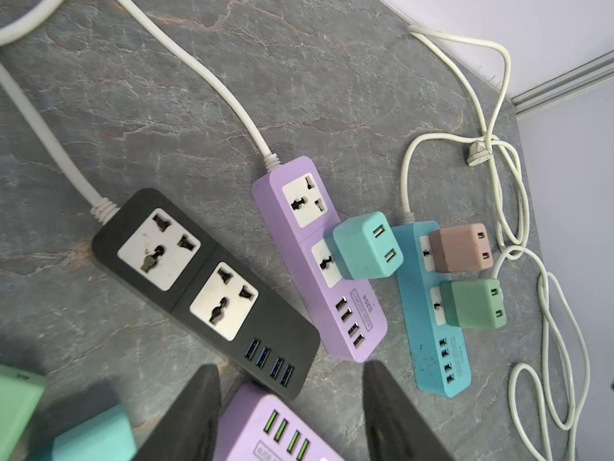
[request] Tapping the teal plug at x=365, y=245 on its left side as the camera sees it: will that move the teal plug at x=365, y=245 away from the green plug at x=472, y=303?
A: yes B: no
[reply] B
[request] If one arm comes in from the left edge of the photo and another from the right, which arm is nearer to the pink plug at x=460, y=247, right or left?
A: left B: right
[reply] B
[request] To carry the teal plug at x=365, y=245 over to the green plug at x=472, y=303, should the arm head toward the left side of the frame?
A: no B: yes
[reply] A
